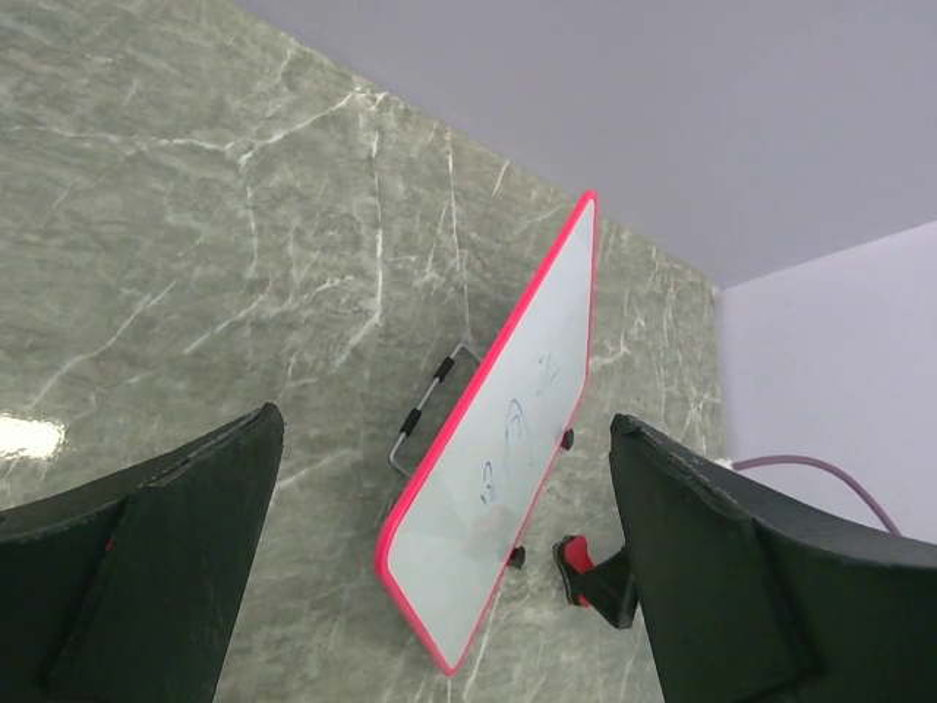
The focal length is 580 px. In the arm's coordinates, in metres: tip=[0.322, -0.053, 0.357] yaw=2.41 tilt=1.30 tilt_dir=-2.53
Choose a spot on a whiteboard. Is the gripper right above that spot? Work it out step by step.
Whiteboard: at (450, 533)
Going straight down, the gripper lands at: (156, 504)
Error right in the picture ≈ 0.154 m
Error up in the picture ≈ -0.018 m
Picture right, in the arm's axes = (cos(yaw), sin(yaw)) = (cos(2.41), sin(2.41)) = (-0.744, 0.668)
Picture up, in the arm's axes = (-sin(yaw), cos(yaw)) = (-0.668, -0.744)
Move = error right × picture right + error up × picture up = 0.154 × (-0.744, 0.668) + (-0.018) × (-0.668, -0.744) = (-0.103, 0.116) m
New position = tip + move = (0.322, -0.053) + (-0.103, 0.116) = (0.219, 0.063) m
Length of the move = √((-0.103)² + 0.116²) = 0.155 m
Lined up (within 0.02 m)? 0.155 ≥ 0.02, so no
